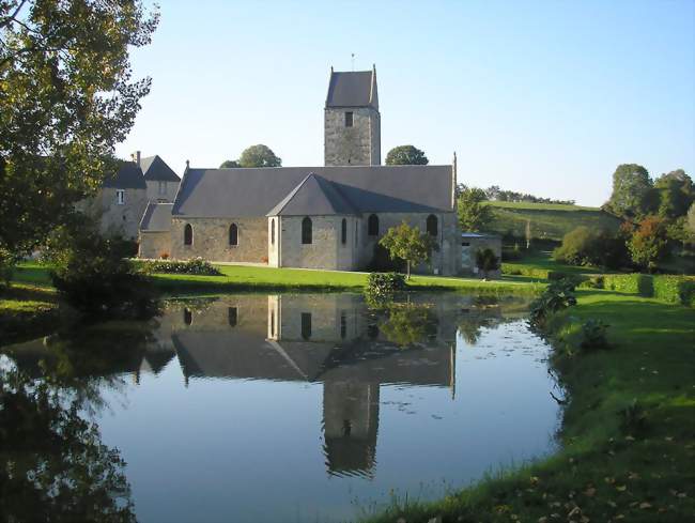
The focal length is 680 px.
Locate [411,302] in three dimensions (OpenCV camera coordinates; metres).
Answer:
(2.80, 1.79, 30.02)

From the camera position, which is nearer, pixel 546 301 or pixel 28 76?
pixel 28 76

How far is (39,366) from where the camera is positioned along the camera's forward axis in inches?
623

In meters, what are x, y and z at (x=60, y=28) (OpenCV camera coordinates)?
(-7.10, -5.76, 16.86)

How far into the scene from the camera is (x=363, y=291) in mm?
34500

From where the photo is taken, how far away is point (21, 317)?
67.2 ft

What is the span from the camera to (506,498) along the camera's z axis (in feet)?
24.2

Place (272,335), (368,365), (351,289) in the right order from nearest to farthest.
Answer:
(368,365)
(272,335)
(351,289)

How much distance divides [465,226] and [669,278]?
136 feet

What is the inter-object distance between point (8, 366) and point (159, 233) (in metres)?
35.8

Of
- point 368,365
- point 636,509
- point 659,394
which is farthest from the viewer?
point 368,365

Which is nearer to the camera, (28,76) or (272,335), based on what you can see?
(28,76)

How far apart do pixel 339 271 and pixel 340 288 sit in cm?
853

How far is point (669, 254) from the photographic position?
5469cm

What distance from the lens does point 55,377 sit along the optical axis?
14.8 meters

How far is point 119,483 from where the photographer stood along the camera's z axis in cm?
889

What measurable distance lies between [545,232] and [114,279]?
63.7 meters

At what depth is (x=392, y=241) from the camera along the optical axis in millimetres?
40000

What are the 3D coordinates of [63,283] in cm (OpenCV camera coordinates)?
(-1007, 80, 2419)

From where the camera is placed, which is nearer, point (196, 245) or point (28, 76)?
point (28, 76)

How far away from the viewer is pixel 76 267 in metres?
24.1

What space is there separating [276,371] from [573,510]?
9622 millimetres

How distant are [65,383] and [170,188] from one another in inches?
2352
